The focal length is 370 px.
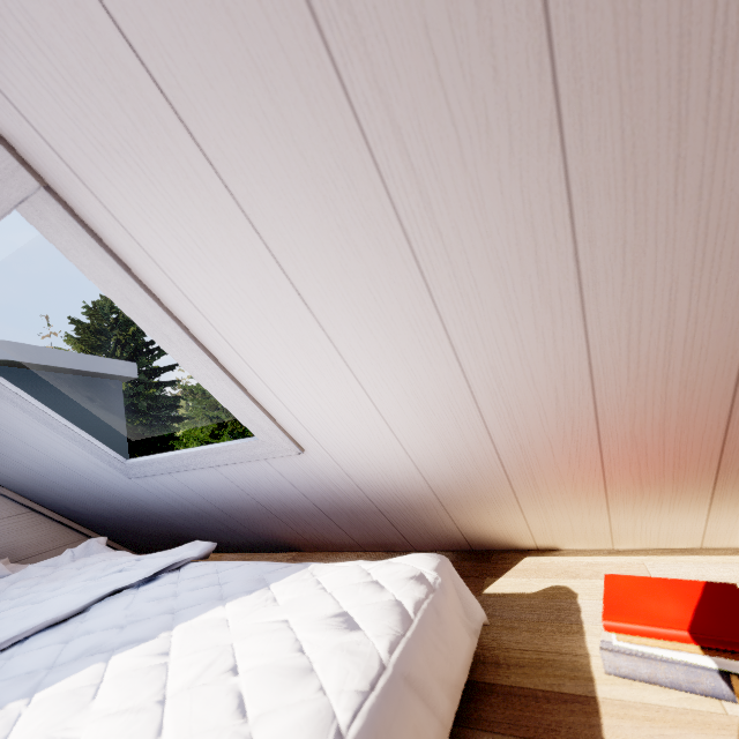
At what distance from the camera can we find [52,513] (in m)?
1.96

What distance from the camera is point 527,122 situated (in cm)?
47

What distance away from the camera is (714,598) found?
739 mm

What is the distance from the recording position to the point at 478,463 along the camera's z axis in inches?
40.2

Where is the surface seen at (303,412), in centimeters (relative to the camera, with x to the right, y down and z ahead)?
(-18, 12, 99)

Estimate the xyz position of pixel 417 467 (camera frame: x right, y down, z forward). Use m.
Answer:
(0.14, 0.29, 1.08)

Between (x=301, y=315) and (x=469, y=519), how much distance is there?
0.93m

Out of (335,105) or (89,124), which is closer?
(335,105)

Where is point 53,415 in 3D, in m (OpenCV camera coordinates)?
(-1.02, 0.15, 1.20)

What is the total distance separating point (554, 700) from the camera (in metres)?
0.70

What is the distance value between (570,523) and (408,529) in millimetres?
555

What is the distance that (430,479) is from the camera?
1122 mm

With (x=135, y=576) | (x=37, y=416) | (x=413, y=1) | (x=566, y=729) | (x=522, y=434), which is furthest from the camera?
(x=37, y=416)

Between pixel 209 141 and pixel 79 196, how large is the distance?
0.95 feet

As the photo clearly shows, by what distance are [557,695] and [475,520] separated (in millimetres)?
564

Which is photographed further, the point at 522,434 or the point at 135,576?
the point at 135,576

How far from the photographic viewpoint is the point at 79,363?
2137mm

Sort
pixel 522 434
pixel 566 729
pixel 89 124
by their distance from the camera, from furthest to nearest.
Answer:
pixel 522 434, pixel 566 729, pixel 89 124

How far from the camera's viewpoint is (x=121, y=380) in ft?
8.02

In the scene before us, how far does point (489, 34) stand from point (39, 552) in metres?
2.70

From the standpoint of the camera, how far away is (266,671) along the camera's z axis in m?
0.54

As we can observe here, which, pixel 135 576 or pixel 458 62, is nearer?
pixel 458 62

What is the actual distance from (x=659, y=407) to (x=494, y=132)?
0.66 metres
